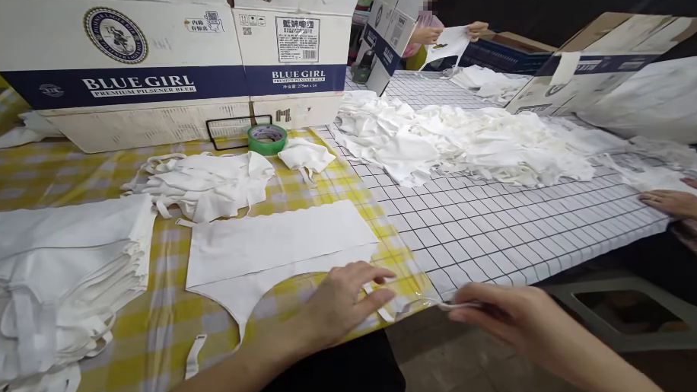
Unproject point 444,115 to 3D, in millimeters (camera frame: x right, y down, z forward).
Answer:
(293, -334, 732)

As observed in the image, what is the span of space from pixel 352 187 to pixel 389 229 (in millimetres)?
146

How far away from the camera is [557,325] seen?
243 millimetres

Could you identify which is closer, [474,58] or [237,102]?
[237,102]

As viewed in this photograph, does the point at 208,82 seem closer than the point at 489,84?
Yes

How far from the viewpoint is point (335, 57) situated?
1.592 feet

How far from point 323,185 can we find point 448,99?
945 millimetres

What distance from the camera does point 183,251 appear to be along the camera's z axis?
1.284 ft

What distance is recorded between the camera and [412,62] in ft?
6.495

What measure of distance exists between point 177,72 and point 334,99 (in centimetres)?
35.4

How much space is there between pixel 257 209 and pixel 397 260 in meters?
0.288

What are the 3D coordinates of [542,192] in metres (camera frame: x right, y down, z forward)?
(0.534, -0.021, 0.737)

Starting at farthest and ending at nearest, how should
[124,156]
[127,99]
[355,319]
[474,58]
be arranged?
[474,58], [124,156], [127,99], [355,319]

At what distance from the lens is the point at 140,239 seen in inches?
12.99

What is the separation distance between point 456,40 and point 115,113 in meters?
1.372

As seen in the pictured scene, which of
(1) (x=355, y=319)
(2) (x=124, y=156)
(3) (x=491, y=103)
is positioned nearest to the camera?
(1) (x=355, y=319)

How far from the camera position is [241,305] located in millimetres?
363

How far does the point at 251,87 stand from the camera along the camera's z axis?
0.461 m

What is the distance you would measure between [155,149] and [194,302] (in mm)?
437

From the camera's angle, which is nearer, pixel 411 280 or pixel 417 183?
pixel 411 280

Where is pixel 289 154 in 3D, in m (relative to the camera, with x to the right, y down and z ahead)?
(-0.140, -0.132, 0.543)

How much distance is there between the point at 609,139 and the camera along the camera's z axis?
103.1 cm

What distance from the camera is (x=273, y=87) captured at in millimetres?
483
